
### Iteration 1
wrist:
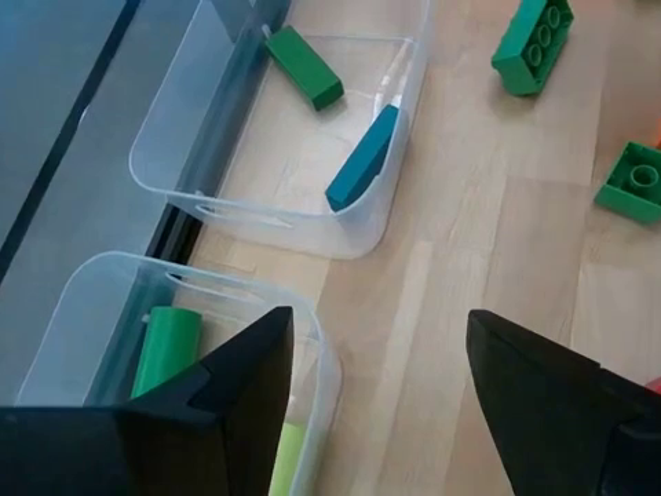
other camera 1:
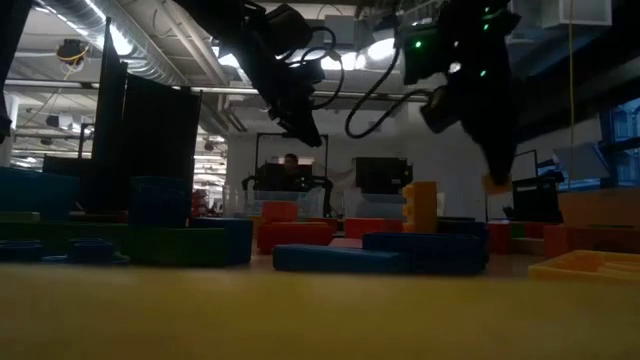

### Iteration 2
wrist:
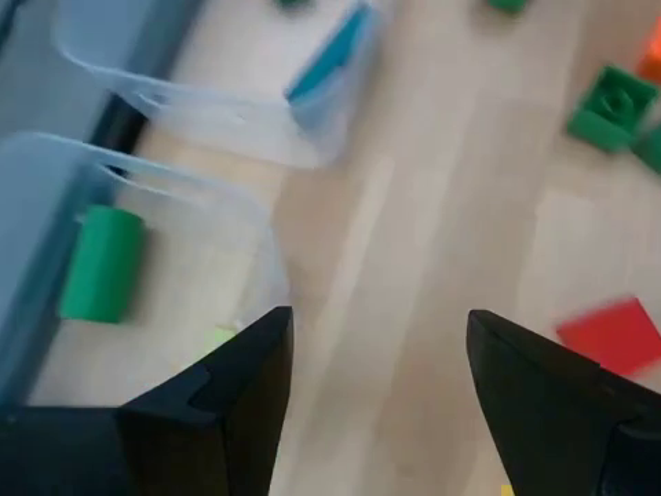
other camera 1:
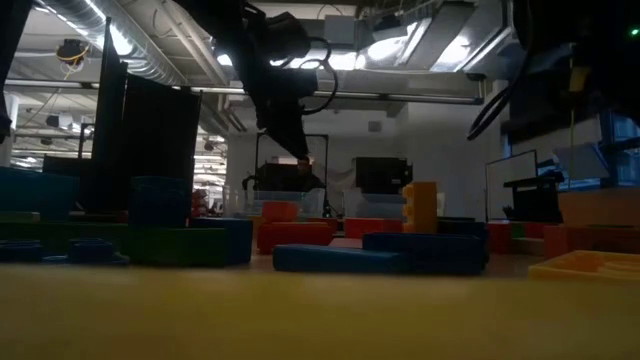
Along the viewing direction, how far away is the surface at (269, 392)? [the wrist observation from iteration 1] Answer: 8.2 cm
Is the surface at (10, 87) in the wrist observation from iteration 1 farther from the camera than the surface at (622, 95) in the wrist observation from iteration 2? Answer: yes
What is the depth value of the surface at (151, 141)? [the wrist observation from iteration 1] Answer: 25.9 cm
